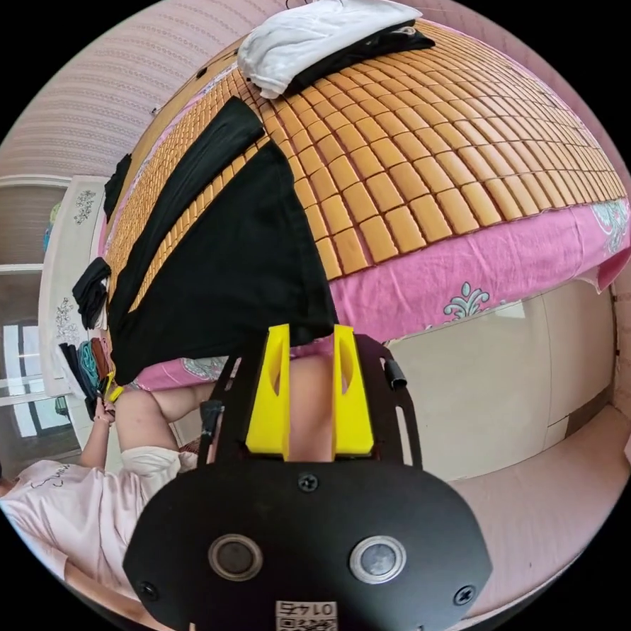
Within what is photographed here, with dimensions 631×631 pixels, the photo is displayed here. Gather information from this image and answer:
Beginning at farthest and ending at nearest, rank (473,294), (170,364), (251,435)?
(170,364), (473,294), (251,435)

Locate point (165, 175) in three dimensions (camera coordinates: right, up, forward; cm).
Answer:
(-36.9, 35.6, 34.1)

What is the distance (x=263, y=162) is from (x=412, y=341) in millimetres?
527

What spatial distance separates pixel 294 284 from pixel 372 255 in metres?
0.072

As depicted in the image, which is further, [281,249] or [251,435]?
[281,249]

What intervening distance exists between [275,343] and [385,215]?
121 mm

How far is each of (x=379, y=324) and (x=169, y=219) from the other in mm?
395

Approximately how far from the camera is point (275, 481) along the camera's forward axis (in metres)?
0.041

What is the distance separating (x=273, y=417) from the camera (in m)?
0.065

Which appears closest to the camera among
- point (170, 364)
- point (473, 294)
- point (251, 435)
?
point (251, 435)

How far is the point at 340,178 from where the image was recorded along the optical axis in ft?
0.493

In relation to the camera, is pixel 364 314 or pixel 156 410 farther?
pixel 156 410

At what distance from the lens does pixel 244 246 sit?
0.196m

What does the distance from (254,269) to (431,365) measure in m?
0.519

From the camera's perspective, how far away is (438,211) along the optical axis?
11.8 centimetres

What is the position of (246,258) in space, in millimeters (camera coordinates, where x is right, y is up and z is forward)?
(-71, 60, 196)

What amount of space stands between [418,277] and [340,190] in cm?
9.7

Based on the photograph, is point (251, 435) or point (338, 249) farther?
point (338, 249)

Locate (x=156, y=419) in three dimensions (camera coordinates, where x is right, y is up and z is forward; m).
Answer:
(-0.440, -0.279, 0.393)

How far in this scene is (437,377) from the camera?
481 millimetres

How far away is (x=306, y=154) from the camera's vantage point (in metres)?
0.165

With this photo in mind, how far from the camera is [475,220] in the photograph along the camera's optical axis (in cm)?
10.6

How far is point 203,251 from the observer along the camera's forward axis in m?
0.227
